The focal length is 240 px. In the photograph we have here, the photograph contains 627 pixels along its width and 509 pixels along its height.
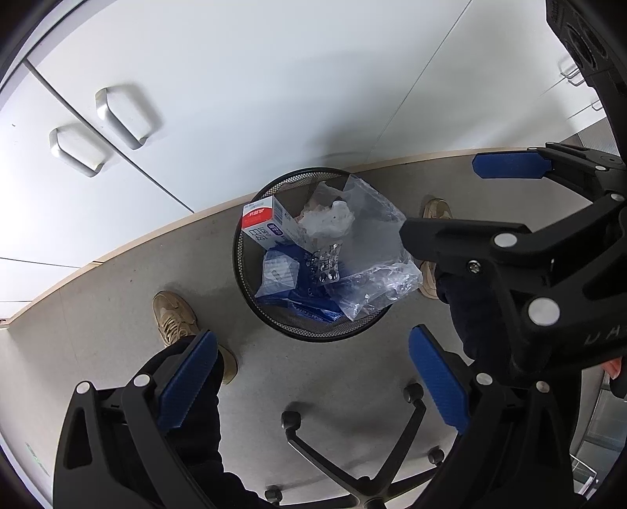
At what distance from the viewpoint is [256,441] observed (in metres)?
0.55

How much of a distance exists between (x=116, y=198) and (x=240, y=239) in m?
0.29

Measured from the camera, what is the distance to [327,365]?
0.60 m

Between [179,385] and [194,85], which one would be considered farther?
[194,85]

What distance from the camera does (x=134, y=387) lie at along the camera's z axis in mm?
55

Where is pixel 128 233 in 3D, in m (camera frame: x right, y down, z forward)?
(-0.455, -0.073, 0.471)

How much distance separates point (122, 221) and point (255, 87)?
1.378 feet

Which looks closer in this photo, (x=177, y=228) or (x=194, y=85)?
(x=194, y=85)

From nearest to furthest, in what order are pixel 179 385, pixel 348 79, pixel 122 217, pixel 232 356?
pixel 179 385
pixel 348 79
pixel 122 217
pixel 232 356

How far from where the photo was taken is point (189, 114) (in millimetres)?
232

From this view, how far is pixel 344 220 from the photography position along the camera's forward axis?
340 mm

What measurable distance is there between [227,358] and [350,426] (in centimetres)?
39.4

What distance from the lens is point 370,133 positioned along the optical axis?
0.39 metres

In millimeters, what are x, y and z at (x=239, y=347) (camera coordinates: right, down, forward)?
(-191, 220, 587)

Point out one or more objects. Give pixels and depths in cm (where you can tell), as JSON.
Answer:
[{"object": "red-and-white carton", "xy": [261, 225], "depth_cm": 26.8}, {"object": "black mesh wastebasket", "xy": [251, 290]}, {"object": "clear plastic bag", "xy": [372, 255]}, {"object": "blister pack", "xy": [327, 266], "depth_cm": 32.7}]

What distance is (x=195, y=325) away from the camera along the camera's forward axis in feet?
1.73

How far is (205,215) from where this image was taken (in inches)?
22.89

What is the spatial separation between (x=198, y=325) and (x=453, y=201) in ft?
2.66
